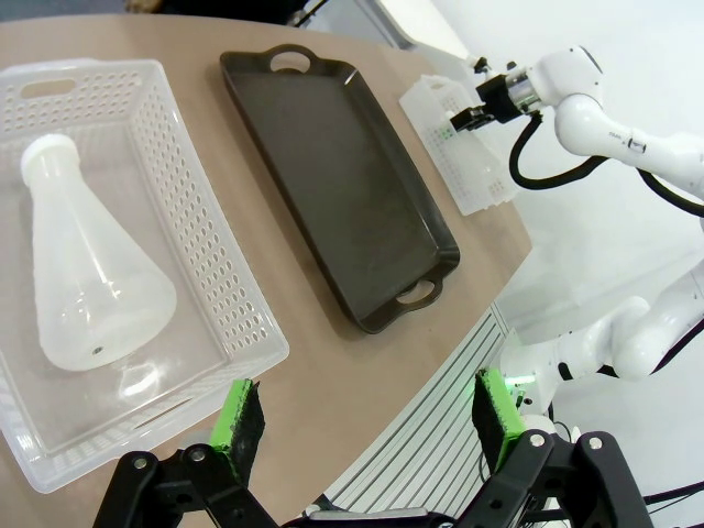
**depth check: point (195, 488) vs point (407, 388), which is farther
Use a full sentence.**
Of point (195, 488) and point (407, 388), the camera is farther from point (407, 388).

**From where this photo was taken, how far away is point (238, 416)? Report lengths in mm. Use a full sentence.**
From where the picture was taken, point (238, 416) is about 105 millimeters away.

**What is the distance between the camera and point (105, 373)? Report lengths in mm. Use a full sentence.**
Point (105, 373) sits 260 millimeters from the camera.

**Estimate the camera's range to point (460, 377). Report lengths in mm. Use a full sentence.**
The range from the camera to point (460, 377) is 808 millimeters.

